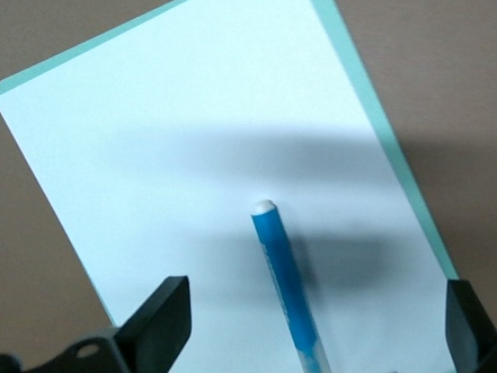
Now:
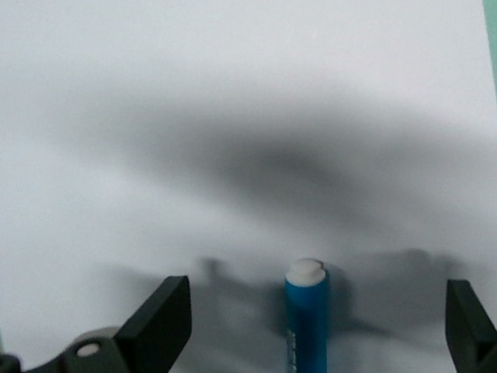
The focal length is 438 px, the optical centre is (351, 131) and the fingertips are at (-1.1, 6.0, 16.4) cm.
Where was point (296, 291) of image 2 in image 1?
[258, 218]
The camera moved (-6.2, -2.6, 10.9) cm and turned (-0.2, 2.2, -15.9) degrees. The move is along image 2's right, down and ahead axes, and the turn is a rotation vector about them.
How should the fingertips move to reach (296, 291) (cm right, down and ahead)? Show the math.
Match in image 1: (258, 218)
Lens distortion: small
With the camera's turn undone = (258, 218) rotated by (0.2, -2.2, 15.9) degrees = (220, 186)
Disparity in y = 186 - 291 = -105 px
Pixels from centre = 186 - 131 = 55 px
Depth = (focal length * move down - pixels from centre * move ahead) / disparity = (438 * (-2.6) - 55 * 10.9) / (-105) = (-1138.8 - 599.5) / (-105) = -1738.3 / (-105) = 16.6 cm
Right of the camera = (x - centre x) * depth / focal length = (296 - 351) * 16.6 / 438 = -2.1 cm
Down from the camera = (y - centre y) * depth / focal length = (291 - 131) * 16.6 / 438 = 6.1 cm
From the fingertips = (right, down, depth) - fingertips = (-2.1, 6.1, 16.6) - (-1.1, 6.0, 16.4) = (-1.0, 0.1, 0.2) cm
If I closed now, would that point be between the fingertips? yes
